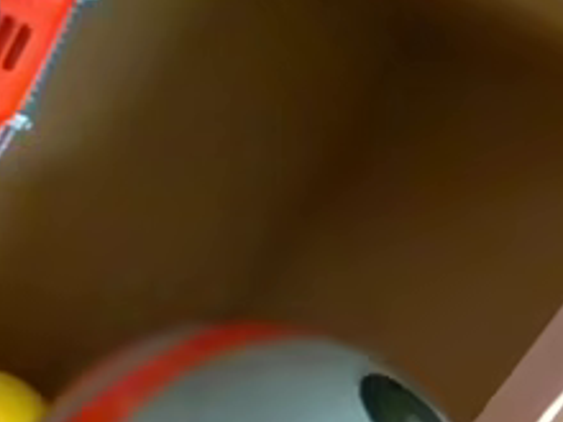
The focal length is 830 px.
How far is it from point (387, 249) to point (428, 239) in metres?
0.013

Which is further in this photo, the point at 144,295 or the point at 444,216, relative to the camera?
the point at 144,295

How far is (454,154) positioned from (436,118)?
0.014 m

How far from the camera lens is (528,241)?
0.153m

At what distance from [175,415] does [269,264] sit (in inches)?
5.31

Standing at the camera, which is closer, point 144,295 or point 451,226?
point 451,226

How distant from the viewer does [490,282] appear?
0.156m

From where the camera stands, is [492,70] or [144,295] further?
[144,295]

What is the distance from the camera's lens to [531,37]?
15.6cm

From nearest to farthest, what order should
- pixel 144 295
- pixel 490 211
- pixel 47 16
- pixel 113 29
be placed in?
pixel 47 16, pixel 490 211, pixel 113 29, pixel 144 295

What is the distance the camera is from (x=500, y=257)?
156 millimetres

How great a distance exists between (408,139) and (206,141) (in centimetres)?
4.9

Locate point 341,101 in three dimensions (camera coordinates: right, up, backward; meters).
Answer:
(0.015, 0.028, -0.213)

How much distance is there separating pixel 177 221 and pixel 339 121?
0.048 m

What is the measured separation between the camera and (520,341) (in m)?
0.144

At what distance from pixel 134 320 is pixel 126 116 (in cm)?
5.5

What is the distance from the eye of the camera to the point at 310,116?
0.693 feet

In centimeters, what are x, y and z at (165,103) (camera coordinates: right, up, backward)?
(-2.8, 2.5, -19.7)

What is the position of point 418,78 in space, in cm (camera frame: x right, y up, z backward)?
(3.3, 3.2, -20.4)

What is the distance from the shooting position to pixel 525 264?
15.1cm

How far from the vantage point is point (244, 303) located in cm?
22.3

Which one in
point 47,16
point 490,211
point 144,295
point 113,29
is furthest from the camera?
point 144,295

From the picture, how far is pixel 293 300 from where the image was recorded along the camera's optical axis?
207 mm
